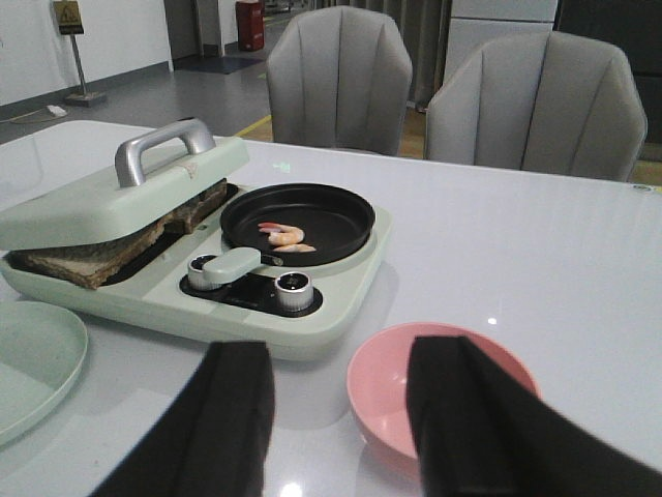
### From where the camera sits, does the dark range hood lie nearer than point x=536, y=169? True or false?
I don't see the dark range hood anywhere in the frame.

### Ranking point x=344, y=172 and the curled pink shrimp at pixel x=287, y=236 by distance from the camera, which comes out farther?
Point x=344, y=172

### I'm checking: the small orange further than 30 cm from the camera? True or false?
I can't answer that: there isn't a small orange in the photo.

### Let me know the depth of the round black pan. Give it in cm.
Around 58.5 cm

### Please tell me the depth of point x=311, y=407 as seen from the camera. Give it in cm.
Around 41.4 cm

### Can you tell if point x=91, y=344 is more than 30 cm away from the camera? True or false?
True

